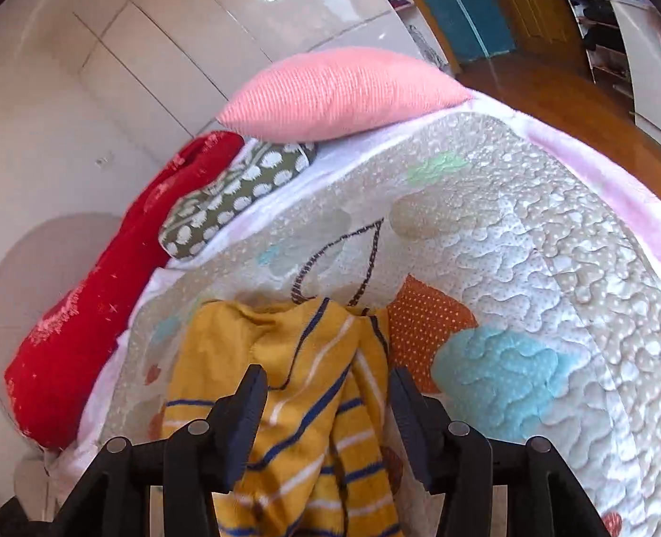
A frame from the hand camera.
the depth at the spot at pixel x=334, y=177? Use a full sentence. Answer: Seen from the camera, the spot at pixel x=334, y=177 lies at a depth of 0.473 metres.
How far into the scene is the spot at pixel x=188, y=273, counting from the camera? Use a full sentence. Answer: Looking through the camera, the spot at pixel x=188, y=273 is about 0.561 metres away.
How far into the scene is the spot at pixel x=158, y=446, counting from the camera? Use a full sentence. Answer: The z-distance from the camera to the spot at pixel x=158, y=446 is 0.060 metres.
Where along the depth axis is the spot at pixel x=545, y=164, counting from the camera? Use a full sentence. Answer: From the viewpoint of this photo, the spot at pixel x=545, y=164 is 0.227 metres away.
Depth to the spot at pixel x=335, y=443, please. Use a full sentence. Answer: The spot at pixel x=335, y=443 is at a depth of 0.145 metres.
